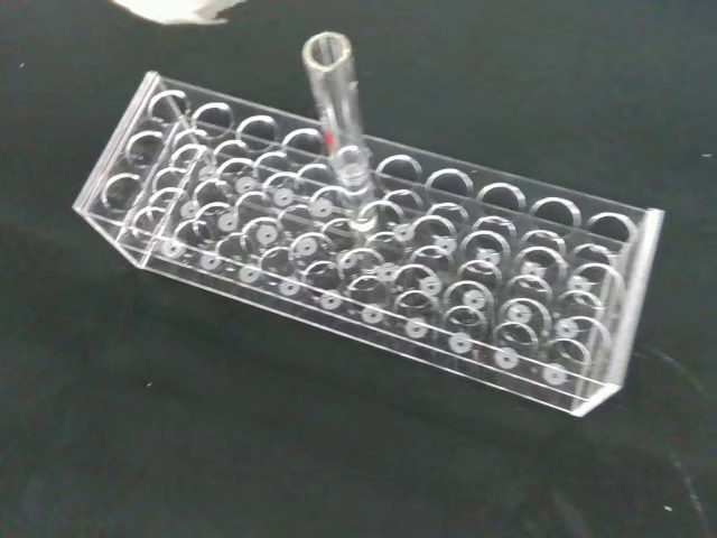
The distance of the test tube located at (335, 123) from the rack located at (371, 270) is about 11 centimetres.
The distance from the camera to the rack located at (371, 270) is 37 centimetres.
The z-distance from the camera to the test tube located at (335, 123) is 27 centimetres.
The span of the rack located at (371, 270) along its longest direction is 25 centimetres.
